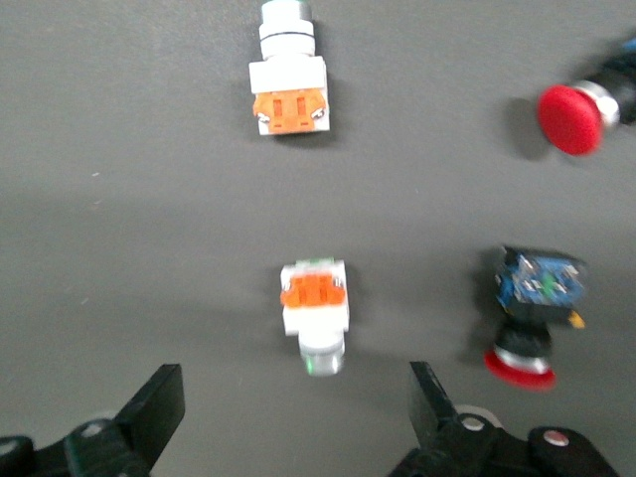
What translation, sideways and vertical only, points the jaws at the orange block near (315, 316)?
0.7 cm to the right, 1.6 cm up.
Tell me how much farther the gripper must advance to line up with the orange block near (315, 316).
5.5 cm.
